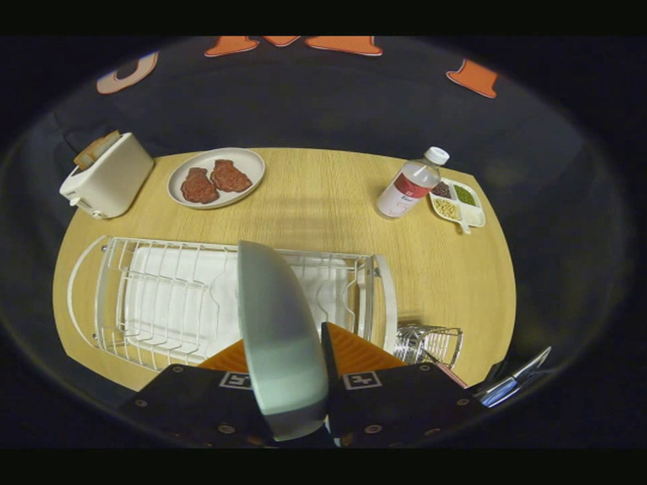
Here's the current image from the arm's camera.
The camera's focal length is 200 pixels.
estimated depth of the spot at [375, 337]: 27 centimeters
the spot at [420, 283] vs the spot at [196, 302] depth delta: 8 centimeters
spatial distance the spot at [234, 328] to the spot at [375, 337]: 21 centimeters
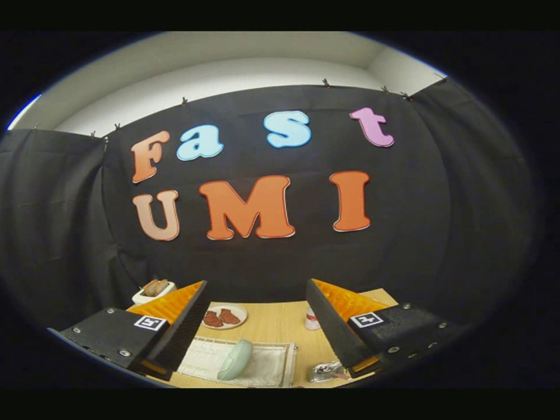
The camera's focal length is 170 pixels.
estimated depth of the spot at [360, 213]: 67 centimeters
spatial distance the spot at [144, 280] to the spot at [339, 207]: 103 centimeters
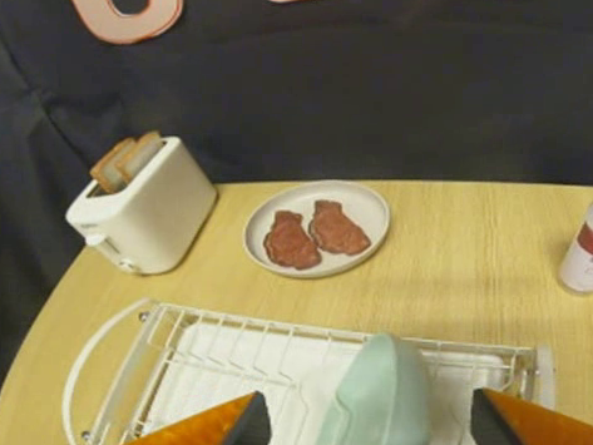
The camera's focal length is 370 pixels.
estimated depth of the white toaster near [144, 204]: 45 centimeters
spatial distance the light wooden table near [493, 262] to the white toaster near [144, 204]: 44 centimeters
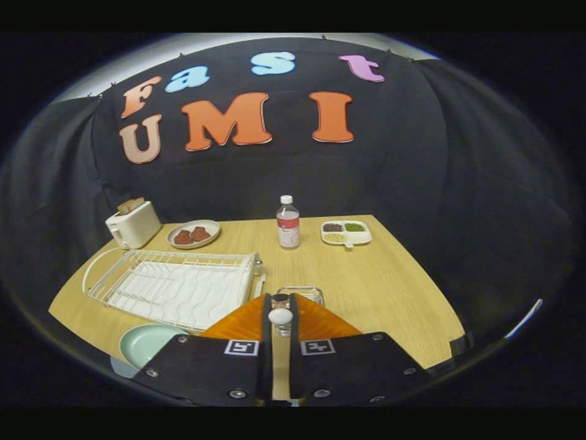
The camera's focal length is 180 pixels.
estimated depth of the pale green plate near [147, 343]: 18 centimeters
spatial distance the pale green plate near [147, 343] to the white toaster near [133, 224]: 43 centimeters
